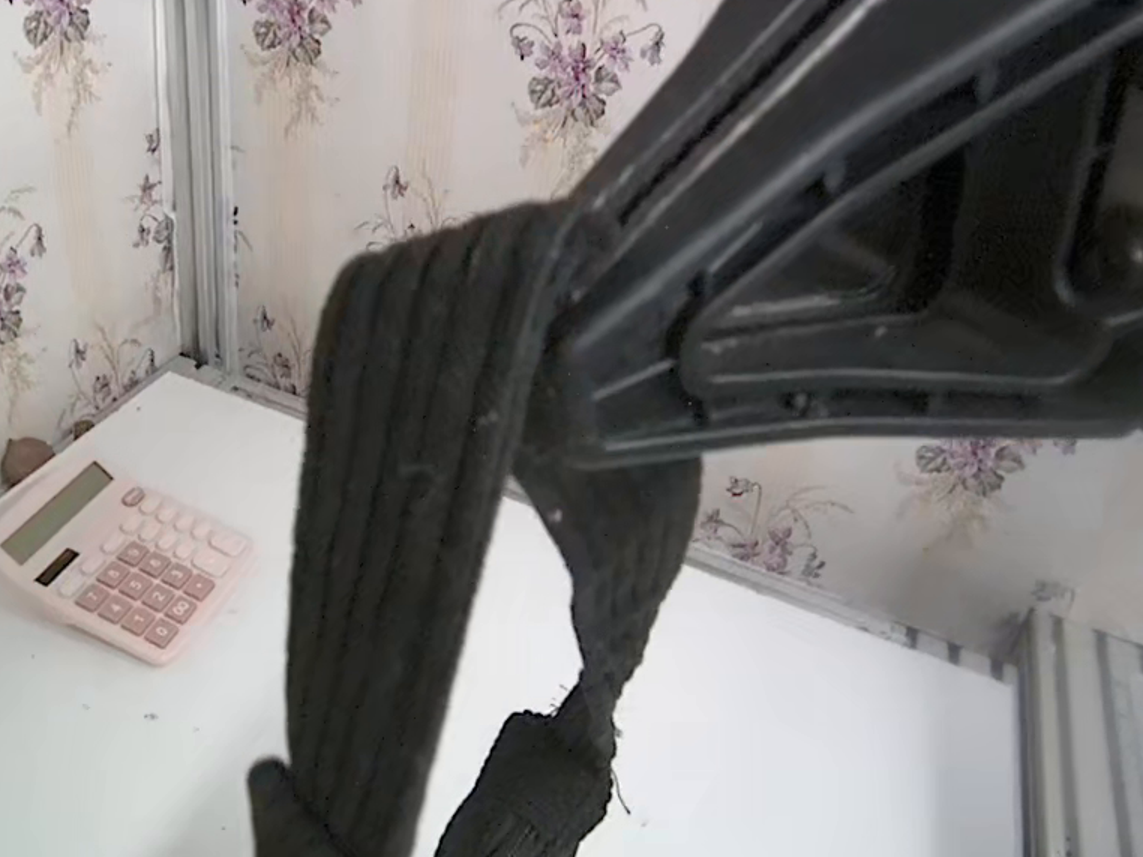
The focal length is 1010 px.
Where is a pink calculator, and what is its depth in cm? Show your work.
Pixel: (104, 544)
Edges: (11, 502), (215, 611)
Apparent span = √((215 - 11)² + (611 - 502)²) = 231 px
True span ≈ 15.3 cm
Depth = focal length × true span / apparent span = 1010 × 15.3 / 231 = 66.9 cm
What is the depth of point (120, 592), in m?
0.65
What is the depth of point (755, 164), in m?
0.09
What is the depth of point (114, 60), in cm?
77.7
